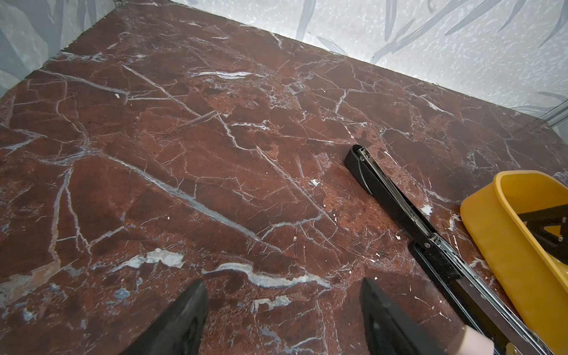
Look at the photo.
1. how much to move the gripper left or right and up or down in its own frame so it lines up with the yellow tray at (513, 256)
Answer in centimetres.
Go 27.5 centimetres to the right and 9.7 centimetres down.
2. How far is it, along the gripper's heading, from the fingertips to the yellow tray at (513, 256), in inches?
4.2 inches forward.
